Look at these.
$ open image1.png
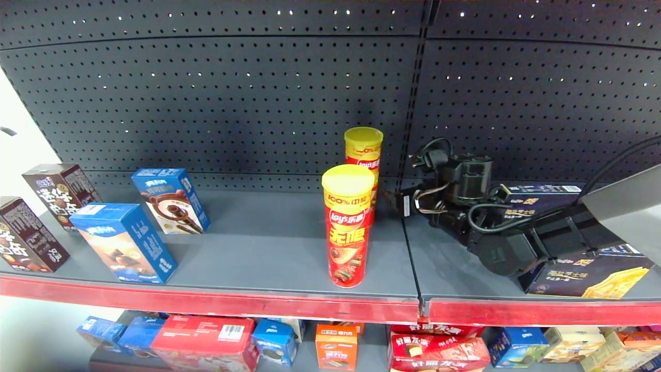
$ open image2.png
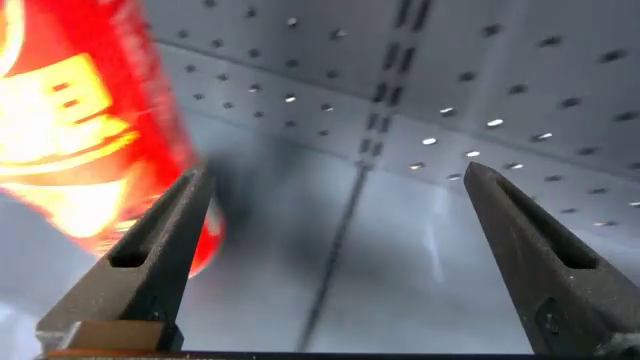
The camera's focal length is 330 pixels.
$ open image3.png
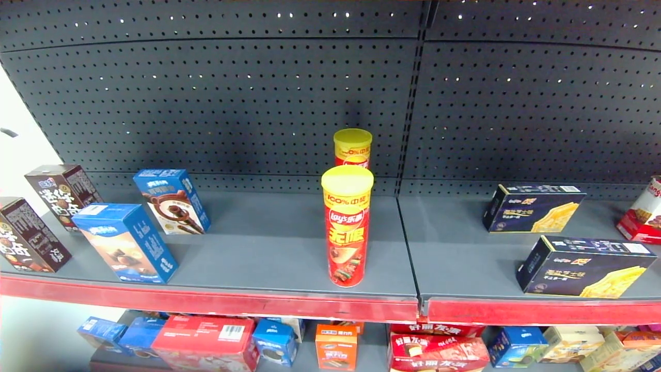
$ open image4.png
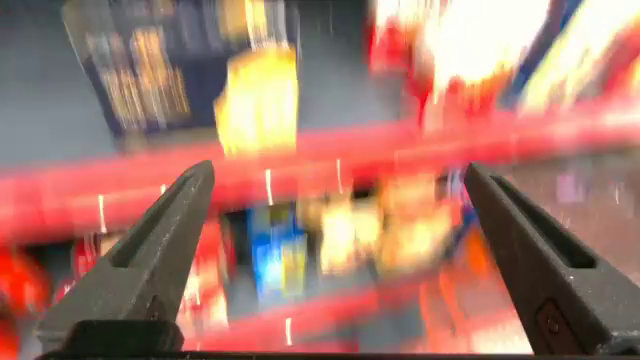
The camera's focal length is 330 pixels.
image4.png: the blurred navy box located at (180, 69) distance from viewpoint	23.3 cm
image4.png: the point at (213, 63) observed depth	23.7 cm
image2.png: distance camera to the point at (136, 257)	8.3 cm
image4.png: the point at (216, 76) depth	24.4 cm
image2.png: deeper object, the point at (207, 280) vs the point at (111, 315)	The point at (207, 280)
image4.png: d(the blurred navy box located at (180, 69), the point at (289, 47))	8.0 cm
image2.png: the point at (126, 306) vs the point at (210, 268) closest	The point at (126, 306)
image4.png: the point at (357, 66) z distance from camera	43.6 cm
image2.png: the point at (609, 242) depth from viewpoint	18.6 cm
